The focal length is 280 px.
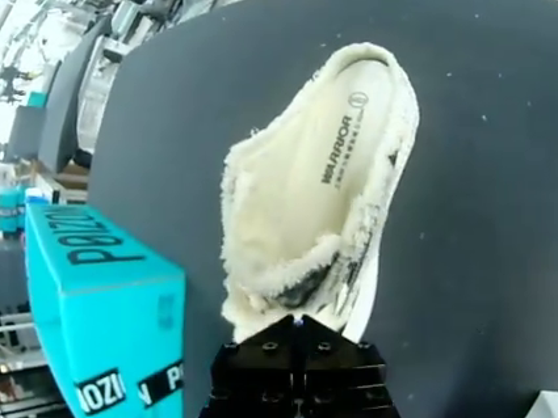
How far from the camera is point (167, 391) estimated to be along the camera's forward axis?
29.7cm

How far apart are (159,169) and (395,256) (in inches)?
12.31

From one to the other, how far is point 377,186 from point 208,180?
0.715 ft

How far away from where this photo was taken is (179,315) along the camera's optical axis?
30.6 centimetres

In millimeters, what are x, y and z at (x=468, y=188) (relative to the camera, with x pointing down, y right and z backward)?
(-17, 133, -163)

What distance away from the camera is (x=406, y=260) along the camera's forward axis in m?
0.185

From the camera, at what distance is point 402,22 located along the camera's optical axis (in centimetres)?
19.0

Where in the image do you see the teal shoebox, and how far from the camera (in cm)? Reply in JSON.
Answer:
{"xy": [104, 304], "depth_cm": 21.8}

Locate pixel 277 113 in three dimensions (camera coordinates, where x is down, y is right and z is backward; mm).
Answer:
(-92, -2, -255)

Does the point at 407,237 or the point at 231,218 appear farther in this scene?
the point at 407,237

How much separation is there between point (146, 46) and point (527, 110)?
23.71 inches

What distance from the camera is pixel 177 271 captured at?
1.005ft

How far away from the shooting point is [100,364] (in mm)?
211

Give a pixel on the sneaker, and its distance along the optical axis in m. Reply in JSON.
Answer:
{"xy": [322, 199], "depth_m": 0.181}

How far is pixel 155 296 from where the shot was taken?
0.273 metres

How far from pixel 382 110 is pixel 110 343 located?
321mm

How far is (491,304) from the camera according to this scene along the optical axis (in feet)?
0.479

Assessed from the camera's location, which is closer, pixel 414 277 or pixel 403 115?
pixel 403 115

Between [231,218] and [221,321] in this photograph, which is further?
[221,321]
